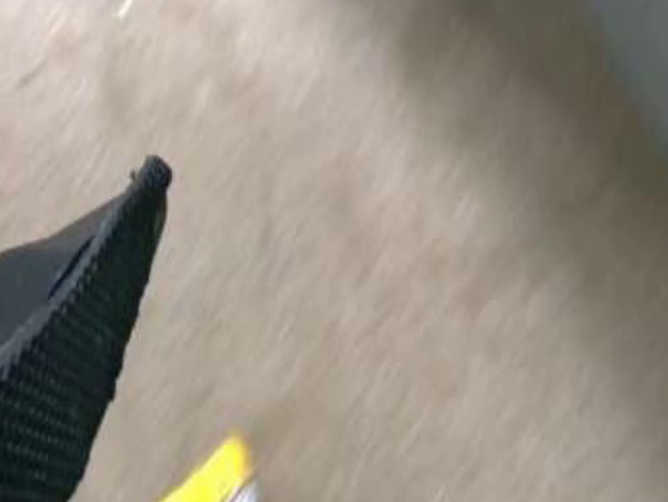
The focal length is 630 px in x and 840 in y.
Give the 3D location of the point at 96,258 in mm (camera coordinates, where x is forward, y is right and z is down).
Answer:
(98, -35, 1)

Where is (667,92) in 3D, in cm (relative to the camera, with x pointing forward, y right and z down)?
(36.9, 20.5, -7.2)

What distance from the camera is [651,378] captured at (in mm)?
313

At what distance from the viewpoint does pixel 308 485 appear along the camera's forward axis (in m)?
0.314

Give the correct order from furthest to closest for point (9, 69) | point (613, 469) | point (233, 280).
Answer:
point (9, 69), point (233, 280), point (613, 469)

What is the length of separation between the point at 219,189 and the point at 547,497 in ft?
0.776

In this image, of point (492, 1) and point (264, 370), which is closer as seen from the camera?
point (264, 370)

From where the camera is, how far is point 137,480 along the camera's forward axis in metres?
0.330

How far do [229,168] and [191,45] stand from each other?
103 mm

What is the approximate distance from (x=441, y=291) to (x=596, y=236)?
0.094m

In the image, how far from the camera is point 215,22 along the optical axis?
1.591 feet

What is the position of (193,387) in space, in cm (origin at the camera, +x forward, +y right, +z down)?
(34.8, -7.4, 5.4)

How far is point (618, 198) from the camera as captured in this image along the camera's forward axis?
1.189 ft

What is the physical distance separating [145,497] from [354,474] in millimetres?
103

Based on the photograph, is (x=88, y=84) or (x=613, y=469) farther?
(x=88, y=84)

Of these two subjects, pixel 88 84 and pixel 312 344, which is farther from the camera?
pixel 88 84

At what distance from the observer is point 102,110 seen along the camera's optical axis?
456mm

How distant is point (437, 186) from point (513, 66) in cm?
9.5

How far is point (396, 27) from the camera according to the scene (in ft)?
1.497

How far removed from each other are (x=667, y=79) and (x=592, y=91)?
0.047 meters

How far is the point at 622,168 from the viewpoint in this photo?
14.61 inches

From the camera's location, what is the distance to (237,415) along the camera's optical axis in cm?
33.6

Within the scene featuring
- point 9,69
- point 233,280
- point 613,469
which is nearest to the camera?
point 613,469
